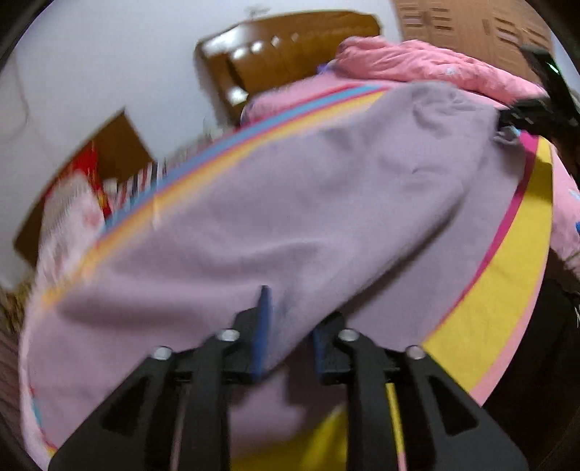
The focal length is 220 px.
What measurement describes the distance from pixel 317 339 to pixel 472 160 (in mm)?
226

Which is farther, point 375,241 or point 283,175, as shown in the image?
point 283,175

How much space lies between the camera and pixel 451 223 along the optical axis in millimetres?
136

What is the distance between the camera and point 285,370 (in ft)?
0.36

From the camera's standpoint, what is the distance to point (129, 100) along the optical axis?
3.135 ft

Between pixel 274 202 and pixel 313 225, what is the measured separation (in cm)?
3.9

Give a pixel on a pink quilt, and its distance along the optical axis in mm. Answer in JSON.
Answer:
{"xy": [417, 65], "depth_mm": 704}

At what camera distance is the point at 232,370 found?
0.07 m

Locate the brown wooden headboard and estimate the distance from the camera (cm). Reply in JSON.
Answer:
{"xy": [290, 46], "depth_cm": 116.4}

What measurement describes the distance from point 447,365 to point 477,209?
12.5 centimetres

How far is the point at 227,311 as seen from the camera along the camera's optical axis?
0.13 metres

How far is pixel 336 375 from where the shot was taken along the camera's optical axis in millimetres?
66

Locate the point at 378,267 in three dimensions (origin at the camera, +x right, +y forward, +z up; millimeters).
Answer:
(50, 118, -17)

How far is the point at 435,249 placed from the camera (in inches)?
5.09

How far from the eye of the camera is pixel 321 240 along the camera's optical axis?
143 millimetres

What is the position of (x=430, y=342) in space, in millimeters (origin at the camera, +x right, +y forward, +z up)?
(79, 98, -58)

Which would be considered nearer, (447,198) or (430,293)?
(430,293)

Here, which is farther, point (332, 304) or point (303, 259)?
point (303, 259)

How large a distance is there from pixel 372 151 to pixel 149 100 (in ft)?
5.00

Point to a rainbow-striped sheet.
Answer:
[500,290]
